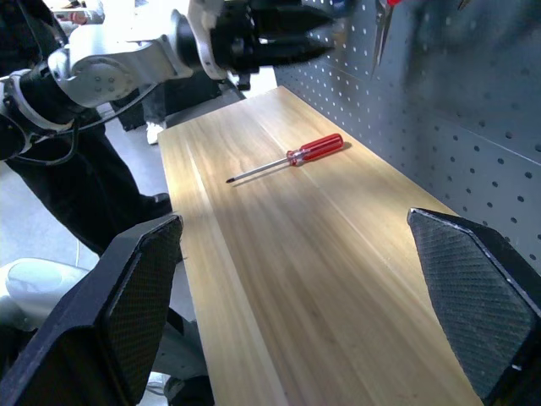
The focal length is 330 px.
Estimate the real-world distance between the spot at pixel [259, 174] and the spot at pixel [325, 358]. 28.8 centimetres
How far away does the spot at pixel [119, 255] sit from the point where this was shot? 7.2 centimetres
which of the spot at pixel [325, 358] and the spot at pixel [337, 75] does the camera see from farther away the spot at pixel [337, 75]
